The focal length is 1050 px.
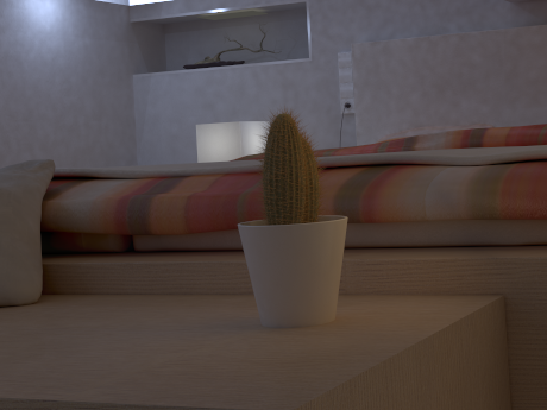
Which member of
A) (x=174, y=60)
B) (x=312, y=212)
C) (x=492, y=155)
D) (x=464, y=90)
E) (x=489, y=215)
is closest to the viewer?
(x=312, y=212)

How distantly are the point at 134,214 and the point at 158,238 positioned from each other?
0.07 metres

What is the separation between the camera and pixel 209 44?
5.60 metres

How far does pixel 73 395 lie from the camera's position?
107 centimetres

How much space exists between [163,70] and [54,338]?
440 centimetres

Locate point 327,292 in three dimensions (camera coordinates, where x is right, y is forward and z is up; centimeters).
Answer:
(7, 136, -11)

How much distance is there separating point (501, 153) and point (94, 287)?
716mm

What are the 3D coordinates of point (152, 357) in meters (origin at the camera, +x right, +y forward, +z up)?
(-0.13, 1.23, -0.17)

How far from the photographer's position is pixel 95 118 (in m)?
5.22

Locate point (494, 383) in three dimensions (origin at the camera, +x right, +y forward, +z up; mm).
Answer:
(299, 1431, -242)

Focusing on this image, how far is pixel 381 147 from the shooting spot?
3.64 meters

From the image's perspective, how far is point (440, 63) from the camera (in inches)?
180

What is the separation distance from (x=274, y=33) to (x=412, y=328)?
168 inches

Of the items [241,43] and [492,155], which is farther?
[241,43]

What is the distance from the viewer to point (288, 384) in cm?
104

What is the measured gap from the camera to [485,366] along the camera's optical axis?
4.60 feet

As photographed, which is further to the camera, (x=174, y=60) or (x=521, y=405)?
(x=174, y=60)

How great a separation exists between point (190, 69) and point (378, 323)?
161 inches

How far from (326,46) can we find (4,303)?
11.1 ft

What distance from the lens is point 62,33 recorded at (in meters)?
5.02

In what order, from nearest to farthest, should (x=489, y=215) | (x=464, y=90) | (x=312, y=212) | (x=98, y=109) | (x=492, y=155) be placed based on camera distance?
(x=312, y=212) < (x=489, y=215) < (x=492, y=155) < (x=464, y=90) < (x=98, y=109)

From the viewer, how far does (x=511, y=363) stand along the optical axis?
1492 mm

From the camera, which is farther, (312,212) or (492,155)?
(492,155)
